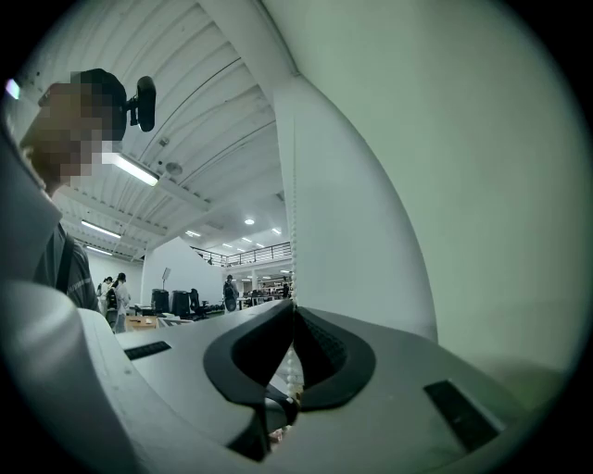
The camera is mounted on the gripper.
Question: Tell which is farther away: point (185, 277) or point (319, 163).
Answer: point (185, 277)

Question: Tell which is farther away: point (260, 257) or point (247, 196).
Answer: point (260, 257)

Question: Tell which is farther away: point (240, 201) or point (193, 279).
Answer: point (193, 279)

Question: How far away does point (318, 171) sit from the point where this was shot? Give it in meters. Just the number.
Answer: 0.30

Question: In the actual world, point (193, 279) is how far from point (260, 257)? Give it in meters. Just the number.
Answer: 2.43

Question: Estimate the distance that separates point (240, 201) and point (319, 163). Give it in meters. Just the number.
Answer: 1.85

